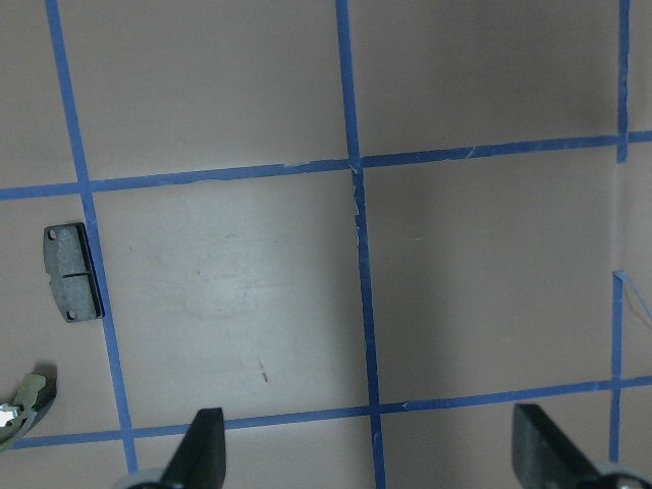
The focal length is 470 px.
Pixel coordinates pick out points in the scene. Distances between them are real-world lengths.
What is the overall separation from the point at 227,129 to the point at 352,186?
0.121 m

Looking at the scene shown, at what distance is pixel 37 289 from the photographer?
430 millimetres

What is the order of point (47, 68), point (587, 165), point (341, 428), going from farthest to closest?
1. point (341, 428)
2. point (587, 165)
3. point (47, 68)

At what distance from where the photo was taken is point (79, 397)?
450 mm

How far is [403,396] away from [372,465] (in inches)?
3.13

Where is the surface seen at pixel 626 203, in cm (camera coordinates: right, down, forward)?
(27.6, -4.0, 43.7)

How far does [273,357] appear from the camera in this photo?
0.451m

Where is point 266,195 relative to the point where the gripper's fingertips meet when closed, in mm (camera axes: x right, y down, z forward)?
(-68, -103, 263)

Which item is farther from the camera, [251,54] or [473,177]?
[473,177]

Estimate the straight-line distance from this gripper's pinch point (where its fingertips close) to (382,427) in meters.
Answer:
0.333

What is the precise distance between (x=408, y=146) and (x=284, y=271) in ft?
0.521

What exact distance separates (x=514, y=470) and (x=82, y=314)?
397 millimetres

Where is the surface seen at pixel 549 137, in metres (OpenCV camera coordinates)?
(0.198, -0.098, 0.424)

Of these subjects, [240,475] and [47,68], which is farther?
[240,475]

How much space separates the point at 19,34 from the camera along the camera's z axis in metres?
0.392

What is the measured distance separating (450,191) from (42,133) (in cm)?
36.2

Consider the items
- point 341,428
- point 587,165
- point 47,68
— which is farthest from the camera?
point 341,428

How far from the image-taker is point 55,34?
1.289 feet

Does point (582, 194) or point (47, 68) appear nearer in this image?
point (47, 68)

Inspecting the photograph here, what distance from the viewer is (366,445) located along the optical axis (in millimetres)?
471

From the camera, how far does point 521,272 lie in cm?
44.5

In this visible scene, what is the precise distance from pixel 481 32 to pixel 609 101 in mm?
132

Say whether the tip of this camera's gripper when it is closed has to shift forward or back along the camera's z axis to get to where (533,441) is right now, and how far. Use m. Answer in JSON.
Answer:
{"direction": "back", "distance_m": 0.030}

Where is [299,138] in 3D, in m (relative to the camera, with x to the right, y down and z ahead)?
(-0.026, -0.095, 0.416)

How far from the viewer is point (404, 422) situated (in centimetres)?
46.8

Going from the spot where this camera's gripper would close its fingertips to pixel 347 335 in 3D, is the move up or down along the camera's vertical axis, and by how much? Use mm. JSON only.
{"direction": "down", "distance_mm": 27}

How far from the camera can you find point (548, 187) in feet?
1.416
